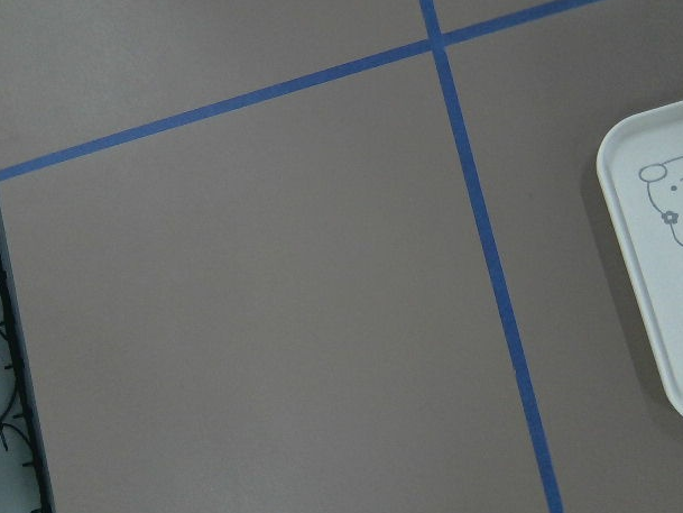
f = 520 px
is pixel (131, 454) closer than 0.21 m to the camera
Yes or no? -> No
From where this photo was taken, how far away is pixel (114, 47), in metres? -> About 0.440 m
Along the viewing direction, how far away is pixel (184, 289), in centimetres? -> About 42.0 cm
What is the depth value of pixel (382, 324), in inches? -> About 15.4 in
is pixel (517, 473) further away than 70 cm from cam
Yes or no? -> No
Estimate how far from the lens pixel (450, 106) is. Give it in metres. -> About 0.390 m
